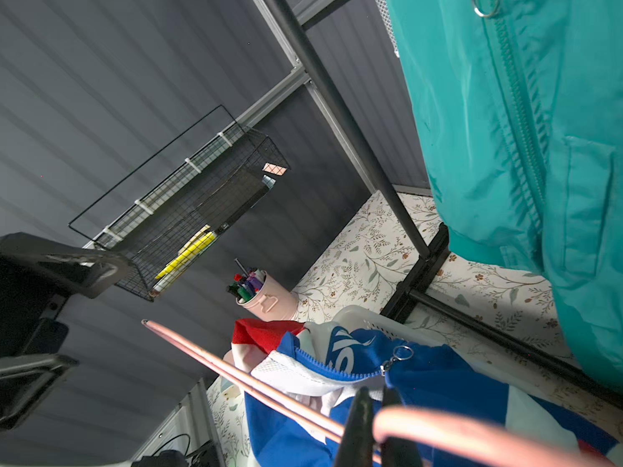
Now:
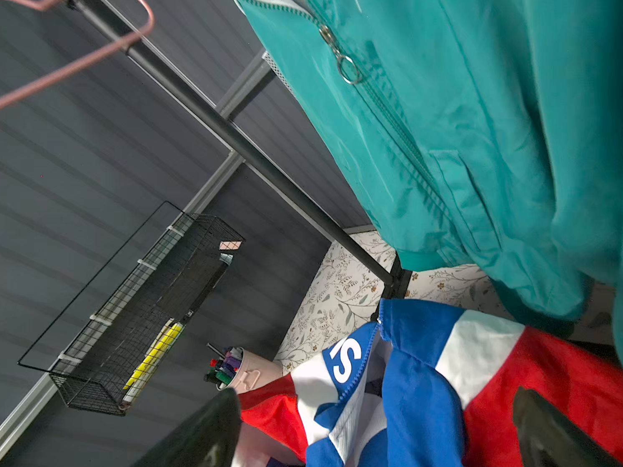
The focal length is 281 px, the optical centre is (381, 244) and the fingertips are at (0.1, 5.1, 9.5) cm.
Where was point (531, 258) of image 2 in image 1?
out of view
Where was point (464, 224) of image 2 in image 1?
[561, 236]
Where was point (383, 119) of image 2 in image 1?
[504, 76]
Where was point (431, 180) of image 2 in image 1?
[531, 169]
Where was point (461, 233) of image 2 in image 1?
[548, 243]
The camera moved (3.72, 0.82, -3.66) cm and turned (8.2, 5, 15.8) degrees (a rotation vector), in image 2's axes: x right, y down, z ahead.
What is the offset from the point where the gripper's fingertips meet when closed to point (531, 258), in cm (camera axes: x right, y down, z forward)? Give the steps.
In image 1: out of view, so can't triangulate
Depth by eye ~ 23.4 cm
Right of the camera ~ 12.6 cm
Down from the camera ~ 1.0 cm
Offset = (right, down, depth) - fingertips = (12.6, 1.0, 23.4) - (0.1, 5.1, 9.5) = (12.5, -4.1, 13.9) cm
Between the fingers? no
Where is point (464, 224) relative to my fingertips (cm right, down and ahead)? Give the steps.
In image 1: (561, 236)
Lens distortion: small
Corrected for the turn = (561, 236) rotated by (-8.2, -5, -15.8) degrees = (525, 232)
Shift in x = 525 - 464 = 61 px
Pixels from centre = 525 - 381 = 144 px
Depth = (focal length * move right - pixels from centre * move ahead) / shift = (281 * 3.72 - 144 * (-3.66)) / 61 = (1045.32 - (-527.04)) / 61 = 1572.36 / 61 = 25.8 cm
Right of the camera = (x - centre x) * depth / focal length = (464 - 381) * 25.8 / 281 = 7.6 cm
Down from the camera = (y - centre y) * depth / focal length = (224 - 244) * 25.8 / 281 = -1.8 cm
Offset = (right, down, depth) - fingertips = (7.6, -1.8, 25.8) - (0.1, 5.1, 9.5) = (7.5, -6.9, 16.3) cm
Between the fingers? no
